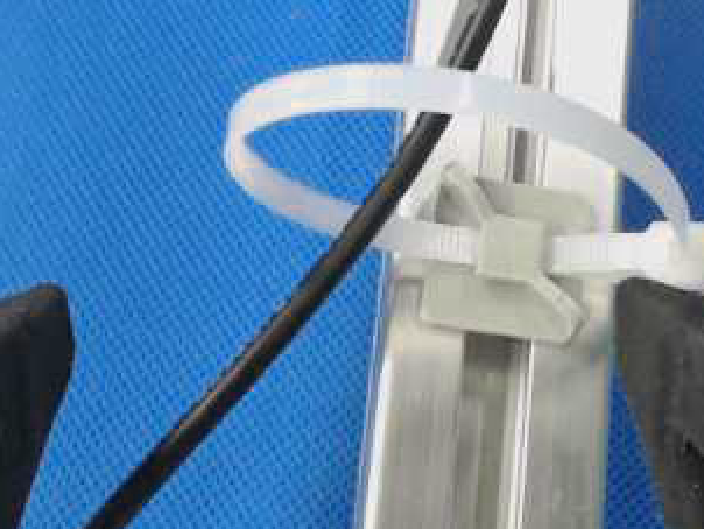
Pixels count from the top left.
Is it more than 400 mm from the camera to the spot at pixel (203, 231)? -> no
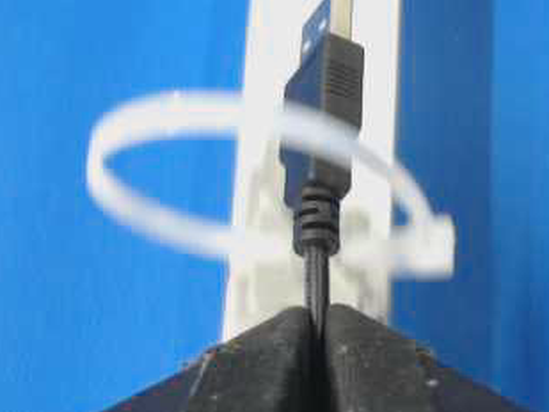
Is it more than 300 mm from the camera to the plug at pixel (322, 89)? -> no
